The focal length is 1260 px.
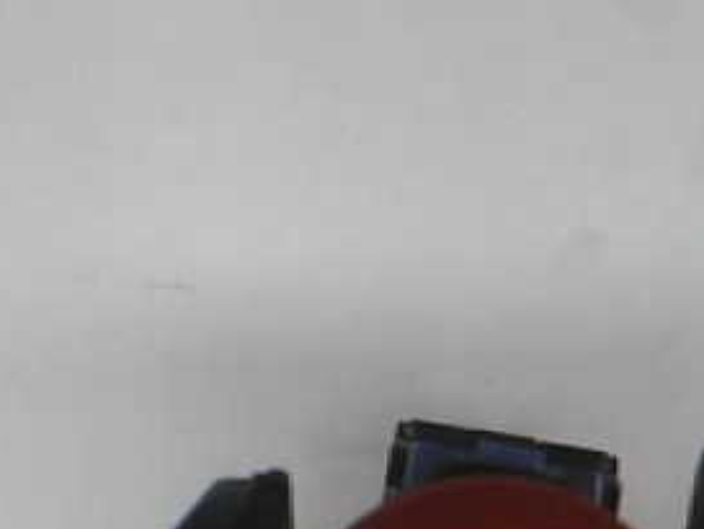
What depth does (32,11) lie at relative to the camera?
25.4 centimetres

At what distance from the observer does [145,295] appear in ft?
0.809

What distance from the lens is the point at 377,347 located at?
0.246m

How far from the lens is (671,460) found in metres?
0.244

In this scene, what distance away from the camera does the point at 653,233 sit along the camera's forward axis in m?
0.251

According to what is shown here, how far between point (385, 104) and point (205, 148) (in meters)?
0.036

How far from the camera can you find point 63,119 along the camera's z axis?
251 millimetres

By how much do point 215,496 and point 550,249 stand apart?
0.146 meters

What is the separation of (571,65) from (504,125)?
0.062 ft

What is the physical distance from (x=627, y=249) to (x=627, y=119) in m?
0.027

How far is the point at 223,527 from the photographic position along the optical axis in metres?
0.109

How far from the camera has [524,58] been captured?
0.256 metres

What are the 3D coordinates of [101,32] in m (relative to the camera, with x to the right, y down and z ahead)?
(-0.048, -0.045, 0.254)

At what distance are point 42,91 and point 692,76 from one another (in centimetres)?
12.9

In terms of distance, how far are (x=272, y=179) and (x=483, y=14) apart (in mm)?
55

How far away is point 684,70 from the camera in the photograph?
0.257 meters

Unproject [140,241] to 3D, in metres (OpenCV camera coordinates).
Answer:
(-0.040, -0.004, 0.248)

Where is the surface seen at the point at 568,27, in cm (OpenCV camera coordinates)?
(4.4, -4.9, 25.7)
